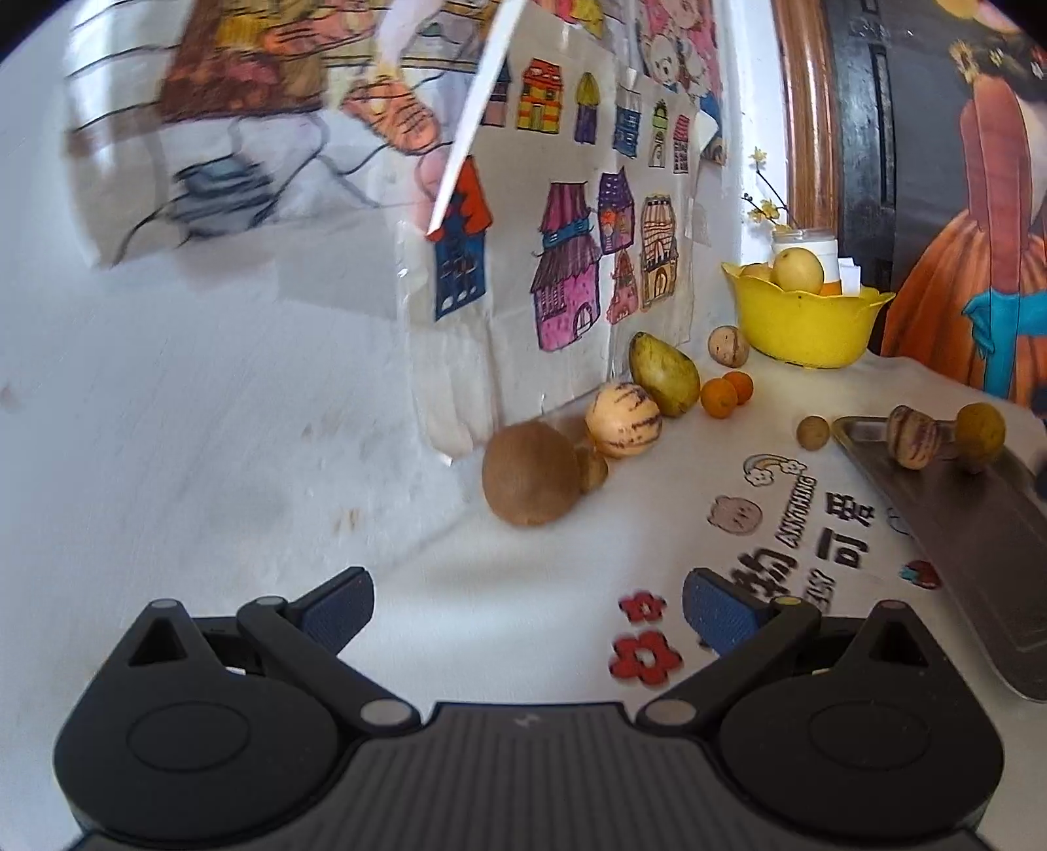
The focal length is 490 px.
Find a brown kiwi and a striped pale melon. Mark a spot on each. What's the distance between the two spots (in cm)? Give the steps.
Brown kiwi: pixel (529, 474), depth ≈ 25.6 cm
Striped pale melon: pixel (623, 418), depth ≈ 31.4 cm
Difference across the image ≈ 7.1 cm
Depth difference = 31.4 − 25.6 = 5.8 cm
Distance = √(difference across the image² + depth difference²) = √(7.1² + 5.8²) = 9.2 cm
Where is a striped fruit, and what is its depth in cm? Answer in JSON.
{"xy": [913, 436], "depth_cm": 27.9}
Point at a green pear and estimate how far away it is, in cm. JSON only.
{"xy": [663, 374], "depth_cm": 37.1}
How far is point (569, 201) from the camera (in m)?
0.277
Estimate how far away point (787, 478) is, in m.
0.304
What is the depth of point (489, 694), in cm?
17.5
